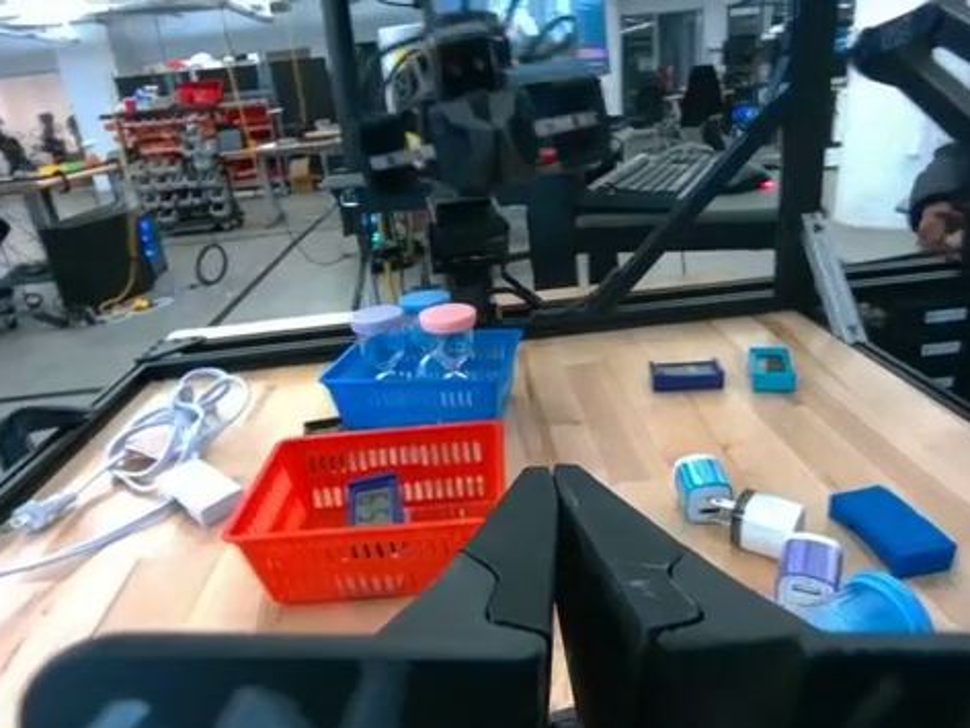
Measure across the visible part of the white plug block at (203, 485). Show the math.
Physical span: about 3.4 cm
Opposite edges: (184, 508), (216, 470)
Apparent span = sqrt((216 - 184)^2 + (508 - 470)^2) = 50 px
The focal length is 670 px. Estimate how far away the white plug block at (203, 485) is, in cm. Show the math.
Distance from the camera = focal length * physical span / apparent span = 670 * 3.4 / 50 = 45.6 cm
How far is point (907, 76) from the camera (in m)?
0.718
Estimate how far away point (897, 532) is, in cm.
36.3
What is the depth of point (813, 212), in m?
0.709
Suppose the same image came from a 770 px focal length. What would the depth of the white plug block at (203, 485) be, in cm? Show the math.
Distance from the camera = focal length * physical span / apparent span = 770 * 3.4 / 50 = 52.4 cm
